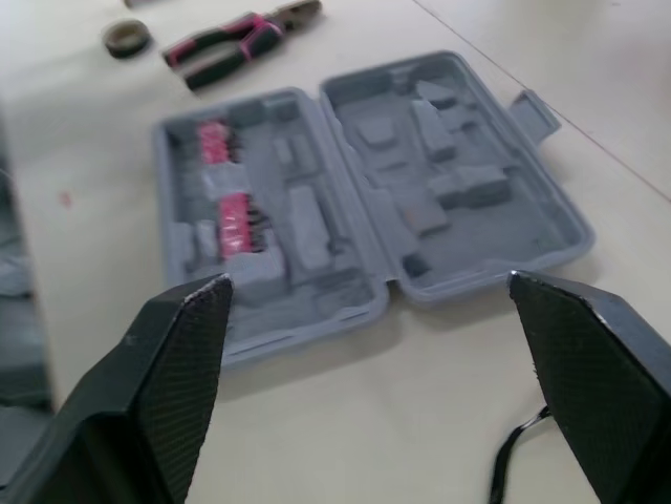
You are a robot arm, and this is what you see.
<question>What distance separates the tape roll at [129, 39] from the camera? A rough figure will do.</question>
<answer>Its depth is about 380 millimeters.</answer>
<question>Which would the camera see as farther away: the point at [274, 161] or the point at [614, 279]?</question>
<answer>The point at [274, 161] lies farther out.</answer>
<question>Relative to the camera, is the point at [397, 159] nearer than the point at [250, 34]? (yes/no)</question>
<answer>Yes</answer>
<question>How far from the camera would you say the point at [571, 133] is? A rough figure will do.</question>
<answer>The camera is 296 millimeters from the point at [571, 133].</answer>
